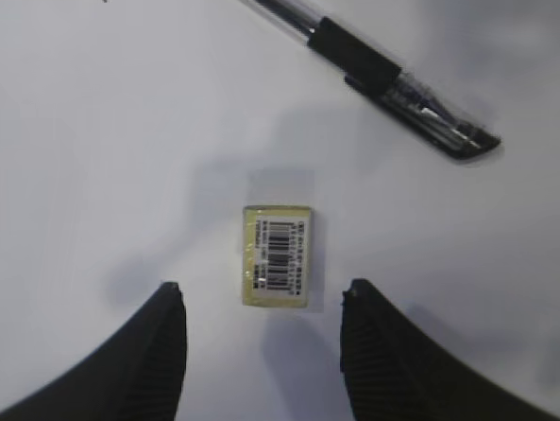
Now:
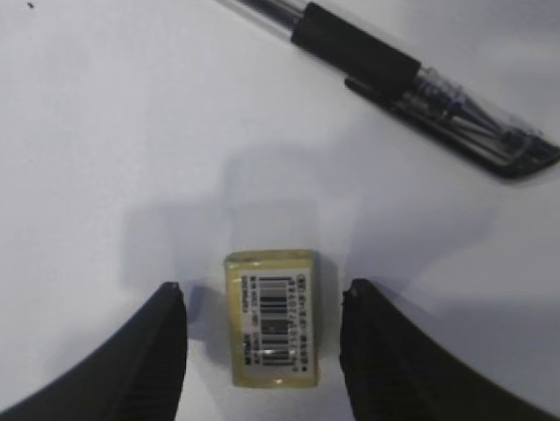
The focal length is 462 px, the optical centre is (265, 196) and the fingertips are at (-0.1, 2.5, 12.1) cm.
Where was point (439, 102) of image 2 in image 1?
[412, 99]
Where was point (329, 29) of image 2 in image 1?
[336, 38]
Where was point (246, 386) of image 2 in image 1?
[252, 305]
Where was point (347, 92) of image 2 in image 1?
[345, 87]
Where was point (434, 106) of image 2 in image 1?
[409, 101]
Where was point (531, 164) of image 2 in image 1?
[475, 149]
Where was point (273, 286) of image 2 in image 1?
[280, 229]
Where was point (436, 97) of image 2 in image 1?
[411, 95]
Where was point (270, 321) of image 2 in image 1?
[275, 255]
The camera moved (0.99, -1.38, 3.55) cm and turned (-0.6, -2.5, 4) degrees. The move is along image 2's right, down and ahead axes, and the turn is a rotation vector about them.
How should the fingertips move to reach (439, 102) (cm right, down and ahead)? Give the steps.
Same point in image 1: (412, 99)
Lens distortion: small
With the camera's turn undone = (412, 99) rotated by (0.6, 2.5, -4) degrees = (427, 82)
Disparity in y = 82 - 102 = -20 px
Pixels from centre = 82 - 196 = -114 px
Depth = (focal length · move down - pixels from centre · move ahead) / disparity = (462 · (-1.38) - (-114) · 3.55) / (-20) = (-637.56 - (-404.7)) / (-20) = -232.86 / (-20) = 11.6 cm
Right of the camera = (x - centre x) · depth / focal length = (439 - 265) · 11.6 / 462 = 4.4 cm
Down from the camera = (y - centre y) · depth / focal length = (102 - 196) · 11.6 / 462 = -2.4 cm
From the fingertips = (right, down, depth) - fingertips = (4.4, -2.4, 11.6) - (-0.1, 2.5, 12.1) = (4.5, -4.9, -0.5) cm
Would the fingertips close on that exact spot? no
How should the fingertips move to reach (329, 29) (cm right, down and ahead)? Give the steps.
Same point in image 1: (336, 38)
Lens distortion: small
With the camera's turn undone = (336, 38) rotated by (0.6, 2.5, -4) degrees = (346, 26)
Disparity in x = 346 - 329 = 17 px
Pixels from centre = 346 - 265 = 81 px
Depth = (focal length · move right - pixels from centre · move ahead) / disparity = (462 · 0.99 - 81 · 3.55) / 17 = (457.38 - 287.55) / 17 = 169.83 / 17 = 10.0 cm
Right of the camera = (x - centre x) · depth / focal length = (329 - 265) · 10.0 / 462 = 1.4 cm
Down from the camera = (y - centre y) · depth / focal length = (29 - 196) · 10.0 / 462 = -3.6 cm
From the fingertips = (right, down, depth) - fingertips = (1.4, -3.6, 10.0) - (-0.1, 2.5, 12.1) = (1.5, -6.1, -2.1) cm
Would the fingertips close on that exact spot? no
